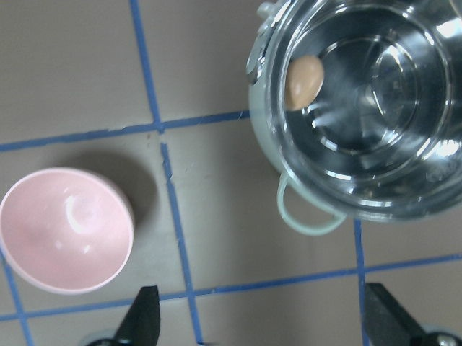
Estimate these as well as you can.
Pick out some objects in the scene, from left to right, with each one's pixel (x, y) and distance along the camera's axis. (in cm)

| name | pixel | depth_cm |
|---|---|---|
| pink bowl | [63, 231] | 43.2 |
| brown egg | [305, 74] | 33.6 |
| metal pot | [380, 140] | 39.0 |

